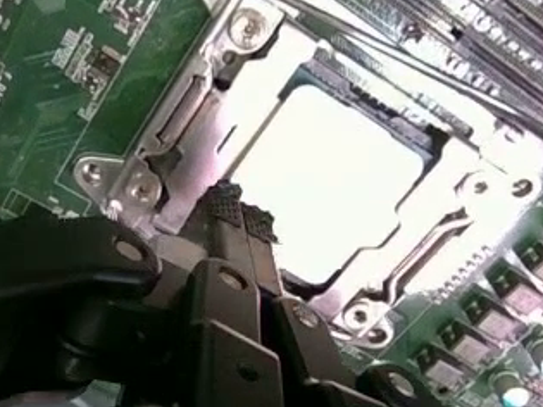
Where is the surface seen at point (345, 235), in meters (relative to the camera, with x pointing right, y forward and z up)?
(0.018, 0.179, -0.008)

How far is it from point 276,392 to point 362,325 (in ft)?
0.346

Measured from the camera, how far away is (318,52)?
161mm

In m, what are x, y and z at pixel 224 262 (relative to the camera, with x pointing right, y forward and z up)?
(-0.008, 0.122, -0.011)

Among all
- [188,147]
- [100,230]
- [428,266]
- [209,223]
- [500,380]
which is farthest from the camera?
[500,380]

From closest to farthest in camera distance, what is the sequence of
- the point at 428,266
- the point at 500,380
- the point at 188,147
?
the point at 188,147 → the point at 428,266 → the point at 500,380

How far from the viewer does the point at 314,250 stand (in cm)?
17.9

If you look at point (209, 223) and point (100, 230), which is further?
point (209, 223)

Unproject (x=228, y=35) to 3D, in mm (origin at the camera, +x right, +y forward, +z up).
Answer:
(-10, 156, 37)

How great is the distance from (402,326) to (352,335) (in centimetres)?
1.6

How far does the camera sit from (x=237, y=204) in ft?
0.511

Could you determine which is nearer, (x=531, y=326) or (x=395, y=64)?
(x=395, y=64)

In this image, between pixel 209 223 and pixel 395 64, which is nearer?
pixel 209 223

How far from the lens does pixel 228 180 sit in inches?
6.64

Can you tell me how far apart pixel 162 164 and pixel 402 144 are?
0.186 feet

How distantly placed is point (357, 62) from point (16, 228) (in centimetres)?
9.3

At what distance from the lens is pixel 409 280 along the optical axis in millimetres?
189

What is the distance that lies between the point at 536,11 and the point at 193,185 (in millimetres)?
85

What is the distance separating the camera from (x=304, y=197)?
17.2 cm

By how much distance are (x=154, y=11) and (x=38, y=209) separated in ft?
0.194

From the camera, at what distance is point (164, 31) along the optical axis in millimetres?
159

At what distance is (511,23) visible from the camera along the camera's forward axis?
16.3 centimetres

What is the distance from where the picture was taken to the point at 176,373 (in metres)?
0.095
